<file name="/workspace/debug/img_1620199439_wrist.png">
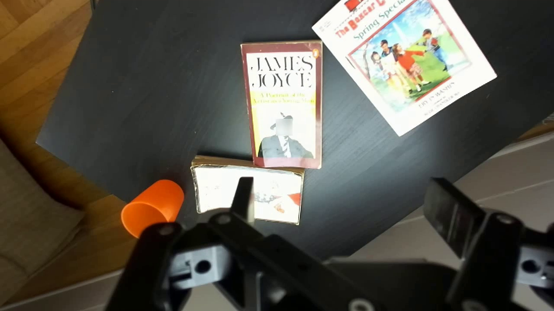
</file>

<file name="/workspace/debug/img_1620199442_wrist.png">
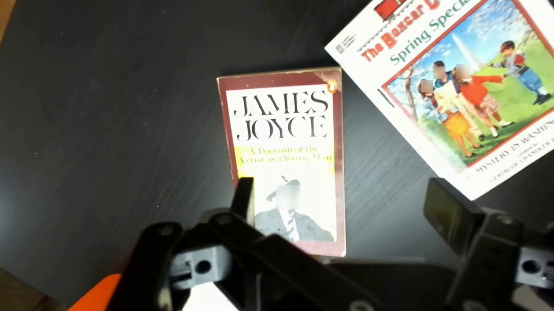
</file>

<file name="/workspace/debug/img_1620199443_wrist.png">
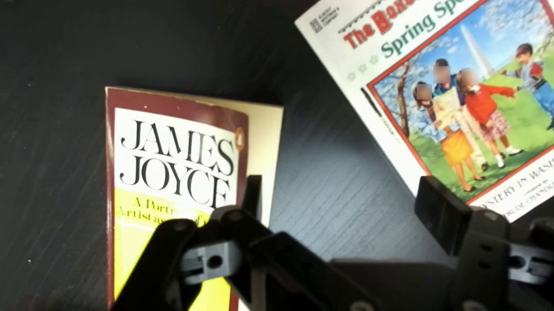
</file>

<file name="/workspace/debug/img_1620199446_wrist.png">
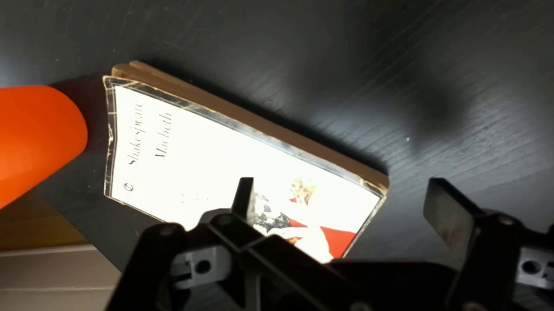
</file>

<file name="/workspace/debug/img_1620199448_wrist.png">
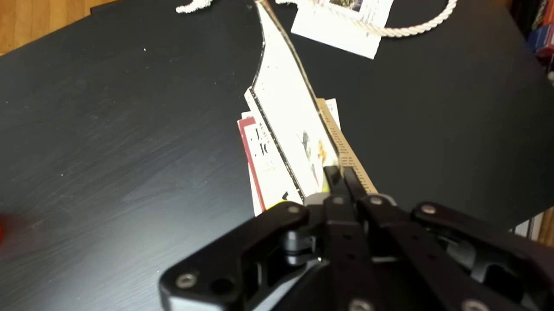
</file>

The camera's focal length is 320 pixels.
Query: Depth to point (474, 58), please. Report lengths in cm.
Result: 46.8 cm
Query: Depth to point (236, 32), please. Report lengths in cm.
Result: 46.9 cm
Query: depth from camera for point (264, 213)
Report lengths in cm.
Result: 11.9 cm
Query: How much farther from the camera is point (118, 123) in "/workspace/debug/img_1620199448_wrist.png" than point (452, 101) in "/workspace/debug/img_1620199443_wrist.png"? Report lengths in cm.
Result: 25.9 cm
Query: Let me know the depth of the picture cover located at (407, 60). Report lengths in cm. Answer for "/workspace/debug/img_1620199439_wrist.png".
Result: 40.0 cm
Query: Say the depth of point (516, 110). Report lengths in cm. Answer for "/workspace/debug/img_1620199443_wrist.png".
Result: 19.9 cm
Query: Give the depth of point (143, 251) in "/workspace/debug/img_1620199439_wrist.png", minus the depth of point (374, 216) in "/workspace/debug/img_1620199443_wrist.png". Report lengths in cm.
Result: -12.8 cm
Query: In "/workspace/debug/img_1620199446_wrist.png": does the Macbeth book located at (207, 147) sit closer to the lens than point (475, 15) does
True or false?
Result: false
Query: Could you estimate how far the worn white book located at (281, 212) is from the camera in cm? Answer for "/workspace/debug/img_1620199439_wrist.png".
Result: 52.8 cm
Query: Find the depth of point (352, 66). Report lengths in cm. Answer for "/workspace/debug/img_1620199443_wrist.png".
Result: 19.2 cm
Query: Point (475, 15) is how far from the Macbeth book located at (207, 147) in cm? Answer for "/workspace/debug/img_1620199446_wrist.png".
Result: 15.7 cm
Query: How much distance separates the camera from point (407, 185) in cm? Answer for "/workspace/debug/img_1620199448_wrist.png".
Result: 44.6 cm
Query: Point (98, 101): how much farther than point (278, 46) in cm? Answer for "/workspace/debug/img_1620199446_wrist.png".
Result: 4.5 cm
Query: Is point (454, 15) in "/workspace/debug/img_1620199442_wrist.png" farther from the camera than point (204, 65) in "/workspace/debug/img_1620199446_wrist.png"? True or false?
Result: true
